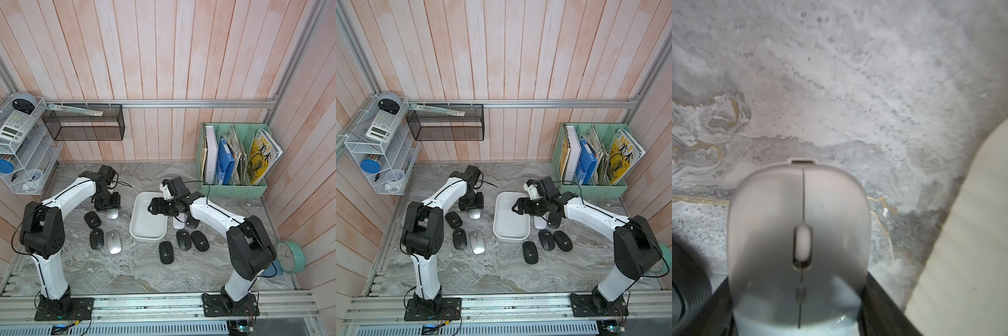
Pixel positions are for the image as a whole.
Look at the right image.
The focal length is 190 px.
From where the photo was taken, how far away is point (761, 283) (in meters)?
0.063

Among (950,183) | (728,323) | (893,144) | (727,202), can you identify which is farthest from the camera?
(950,183)

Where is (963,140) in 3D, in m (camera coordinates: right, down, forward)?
(0.076, -0.017, 0.142)

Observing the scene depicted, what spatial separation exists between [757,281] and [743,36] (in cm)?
10.3

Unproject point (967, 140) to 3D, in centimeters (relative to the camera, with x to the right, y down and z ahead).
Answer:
(7.9, -1.6, 14.4)

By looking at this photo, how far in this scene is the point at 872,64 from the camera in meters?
0.109

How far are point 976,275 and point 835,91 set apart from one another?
0.126 m

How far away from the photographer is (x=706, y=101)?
0.288ft

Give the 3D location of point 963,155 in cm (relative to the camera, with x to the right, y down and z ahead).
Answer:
(7.8, -0.8, 14.7)

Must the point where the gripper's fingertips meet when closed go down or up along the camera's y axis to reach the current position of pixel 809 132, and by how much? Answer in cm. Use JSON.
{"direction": "up", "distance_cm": 7.2}

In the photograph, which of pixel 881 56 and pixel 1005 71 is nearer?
pixel 881 56

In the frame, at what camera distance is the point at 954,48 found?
12.1 cm

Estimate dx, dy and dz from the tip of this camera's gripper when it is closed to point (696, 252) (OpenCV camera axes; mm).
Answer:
(-78, 4, 21)

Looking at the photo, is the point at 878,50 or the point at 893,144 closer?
the point at 878,50

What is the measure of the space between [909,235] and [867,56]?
12.1 cm

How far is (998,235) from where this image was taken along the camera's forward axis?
0.393 ft

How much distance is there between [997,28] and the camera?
0.408 feet

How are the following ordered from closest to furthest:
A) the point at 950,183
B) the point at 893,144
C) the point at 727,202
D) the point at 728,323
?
the point at 728,323 → the point at 727,202 → the point at 893,144 → the point at 950,183

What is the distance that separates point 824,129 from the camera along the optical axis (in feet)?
0.369

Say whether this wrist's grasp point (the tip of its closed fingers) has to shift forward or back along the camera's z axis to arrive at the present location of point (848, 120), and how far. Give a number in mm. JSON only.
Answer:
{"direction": "forward", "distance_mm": 24}

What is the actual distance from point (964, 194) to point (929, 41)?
92mm

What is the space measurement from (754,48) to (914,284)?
203 mm

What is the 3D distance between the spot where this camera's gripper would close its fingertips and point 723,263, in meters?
0.070

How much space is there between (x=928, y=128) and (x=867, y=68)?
0.053 m

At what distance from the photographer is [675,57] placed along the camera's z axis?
7.8 cm

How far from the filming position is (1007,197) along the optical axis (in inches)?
4.73

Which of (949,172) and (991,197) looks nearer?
(991,197)
